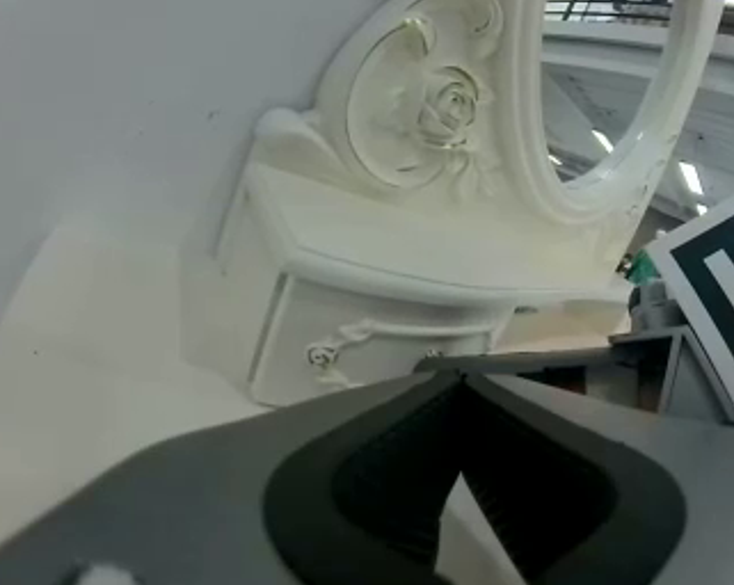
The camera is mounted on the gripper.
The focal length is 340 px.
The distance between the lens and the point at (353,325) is 6.9 inches.
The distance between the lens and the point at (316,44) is 8.7 inches.
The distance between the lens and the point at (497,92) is 10.5 inches.
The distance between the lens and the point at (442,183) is 12.0 inches.
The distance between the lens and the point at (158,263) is 10.0 inches.
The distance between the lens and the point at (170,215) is 10.1 inches.
